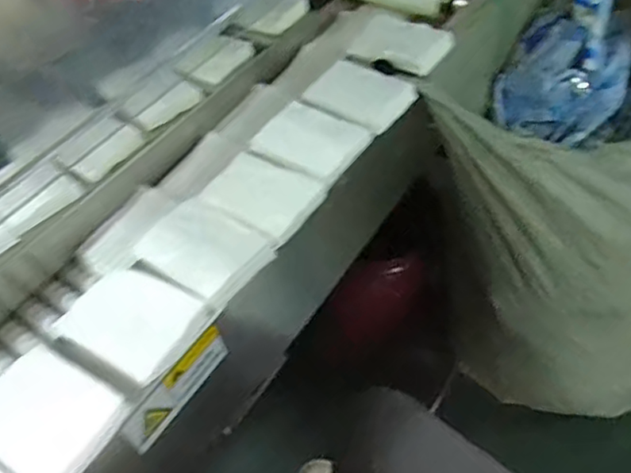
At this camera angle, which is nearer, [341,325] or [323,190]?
[323,190]

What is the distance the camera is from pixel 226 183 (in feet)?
1.802

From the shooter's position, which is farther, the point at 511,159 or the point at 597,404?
the point at 597,404

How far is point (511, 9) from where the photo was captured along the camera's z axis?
33.70 inches

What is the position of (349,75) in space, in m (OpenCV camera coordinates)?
(0.036, -0.170, 0.628)

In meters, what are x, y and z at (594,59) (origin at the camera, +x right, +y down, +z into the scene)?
(0.421, -0.267, 0.888)

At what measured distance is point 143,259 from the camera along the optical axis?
1.667 ft

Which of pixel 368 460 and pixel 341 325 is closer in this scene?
pixel 368 460

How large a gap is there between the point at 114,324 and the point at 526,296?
61.6cm

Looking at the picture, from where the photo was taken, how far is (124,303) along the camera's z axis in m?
0.481

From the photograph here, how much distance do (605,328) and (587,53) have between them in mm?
418

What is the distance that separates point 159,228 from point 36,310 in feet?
0.544

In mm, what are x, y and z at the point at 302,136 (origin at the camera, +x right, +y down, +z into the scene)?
(-12, -97, 583)

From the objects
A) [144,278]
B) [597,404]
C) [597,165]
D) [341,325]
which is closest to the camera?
[144,278]

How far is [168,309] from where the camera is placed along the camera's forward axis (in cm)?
47.4

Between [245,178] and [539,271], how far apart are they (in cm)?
48.1

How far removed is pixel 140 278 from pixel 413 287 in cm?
77.9

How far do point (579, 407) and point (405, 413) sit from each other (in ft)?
2.045

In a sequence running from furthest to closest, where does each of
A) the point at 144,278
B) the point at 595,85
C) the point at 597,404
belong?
1. the point at 597,404
2. the point at 595,85
3. the point at 144,278

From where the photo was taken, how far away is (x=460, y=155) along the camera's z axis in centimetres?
70.3

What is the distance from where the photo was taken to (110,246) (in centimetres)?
60.6

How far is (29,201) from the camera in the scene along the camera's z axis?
56.0 centimetres

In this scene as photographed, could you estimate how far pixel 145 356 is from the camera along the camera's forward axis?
45.5 centimetres
